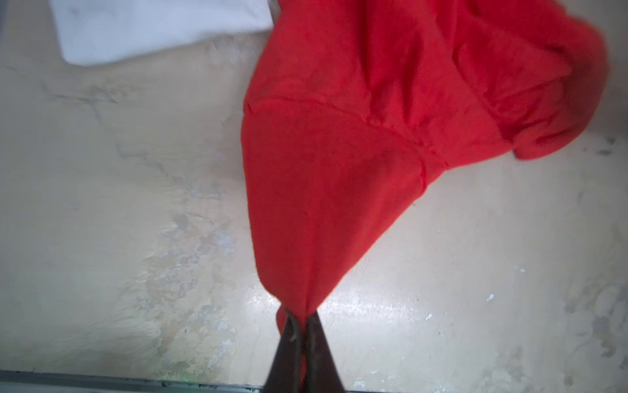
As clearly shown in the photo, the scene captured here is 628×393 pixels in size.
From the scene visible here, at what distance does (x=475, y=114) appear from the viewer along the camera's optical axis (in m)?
0.246

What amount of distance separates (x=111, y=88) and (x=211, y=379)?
0.323 metres

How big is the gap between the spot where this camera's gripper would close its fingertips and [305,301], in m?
0.006

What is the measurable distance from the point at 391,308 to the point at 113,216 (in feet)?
1.074

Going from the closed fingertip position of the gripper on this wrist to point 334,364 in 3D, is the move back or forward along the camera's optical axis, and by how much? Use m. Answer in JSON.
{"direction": "back", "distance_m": 0.030}

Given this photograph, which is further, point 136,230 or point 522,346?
point 522,346

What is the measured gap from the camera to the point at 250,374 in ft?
0.794

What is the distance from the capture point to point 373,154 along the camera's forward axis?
22.9 cm

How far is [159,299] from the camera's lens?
0.241 m

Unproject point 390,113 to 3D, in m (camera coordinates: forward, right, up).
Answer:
(0.239, 0.097, 0.078)

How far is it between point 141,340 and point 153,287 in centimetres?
5.3

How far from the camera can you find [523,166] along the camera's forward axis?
0.900ft

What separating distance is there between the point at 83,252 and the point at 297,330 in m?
0.286

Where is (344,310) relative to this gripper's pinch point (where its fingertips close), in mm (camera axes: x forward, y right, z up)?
(158, 50, -78)

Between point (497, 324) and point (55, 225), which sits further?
point (497, 324)

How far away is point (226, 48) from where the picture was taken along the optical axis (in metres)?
0.259

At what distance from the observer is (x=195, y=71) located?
0.837 feet

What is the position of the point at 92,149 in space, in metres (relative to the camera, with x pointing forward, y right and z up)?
(0.244, -0.233, 0.042)

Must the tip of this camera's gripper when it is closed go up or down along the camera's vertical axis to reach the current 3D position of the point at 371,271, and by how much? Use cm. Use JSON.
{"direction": "down", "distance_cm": 3.7}

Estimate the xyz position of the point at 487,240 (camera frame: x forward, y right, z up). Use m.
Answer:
(0.267, 0.226, -0.057)

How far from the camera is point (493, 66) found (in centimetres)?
25.0

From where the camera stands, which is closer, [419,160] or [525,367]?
[419,160]

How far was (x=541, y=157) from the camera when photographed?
271mm

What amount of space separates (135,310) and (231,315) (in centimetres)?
10.2

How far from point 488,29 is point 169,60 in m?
0.359
